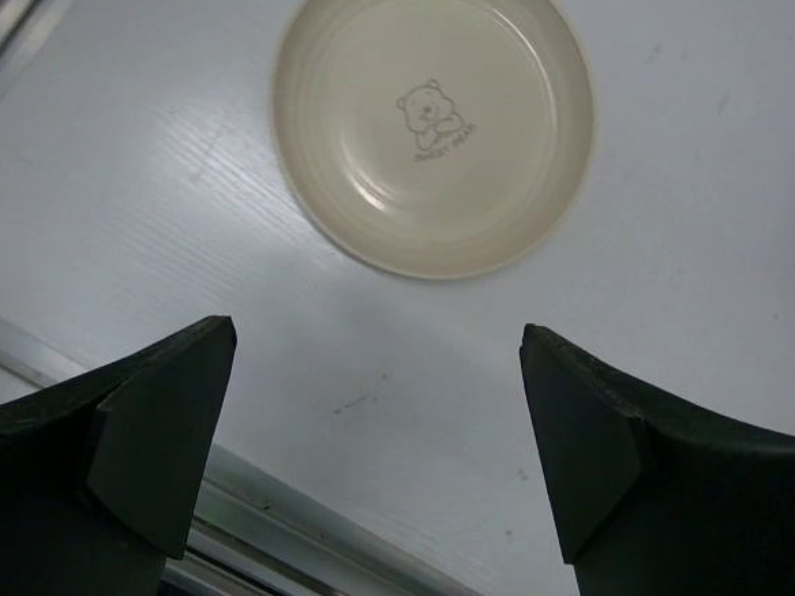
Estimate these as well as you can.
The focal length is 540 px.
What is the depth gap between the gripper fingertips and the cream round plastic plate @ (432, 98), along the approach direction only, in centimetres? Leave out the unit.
21.6
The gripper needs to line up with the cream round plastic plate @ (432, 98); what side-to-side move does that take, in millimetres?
right by 28
